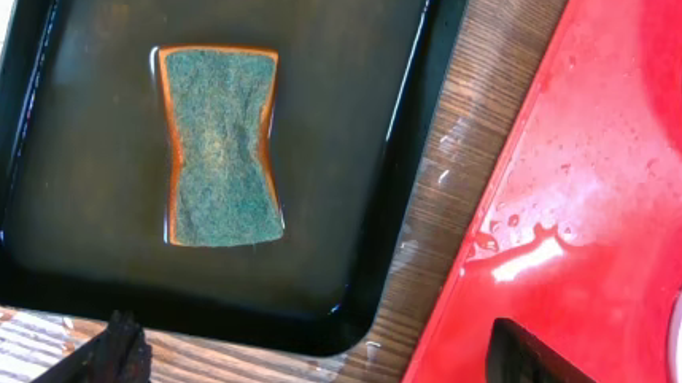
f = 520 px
[request] Trimming one side off the image so that the red tray at pixel [611, 202] stays in, which side goes, the right or left?
[reply] Left.
[request] If this picture were projected onto a translucent screen, which side would the red tray at pixel [611, 202] be on for someone watching from behind it: right or left?
[reply] Left.
